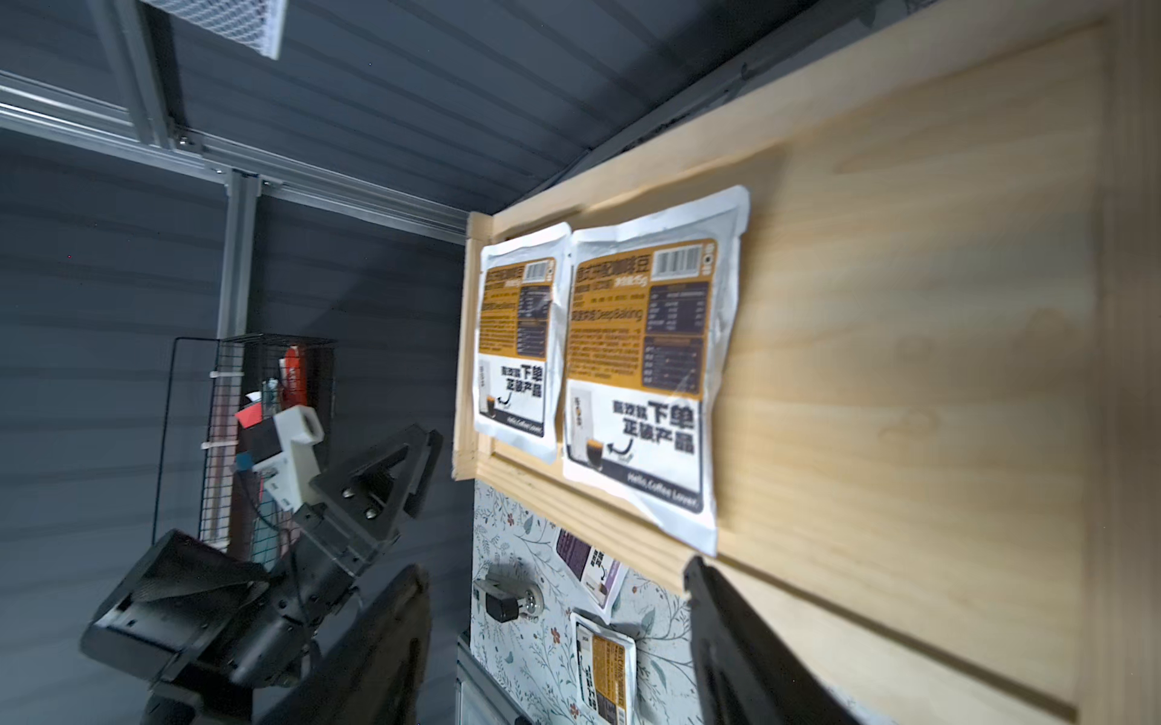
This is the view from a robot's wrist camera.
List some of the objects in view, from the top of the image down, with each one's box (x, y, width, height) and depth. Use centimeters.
- wooden tray: [454, 0, 707, 724], 11.1 cm
- small black device: [473, 573, 71, 50], 55.1 cm

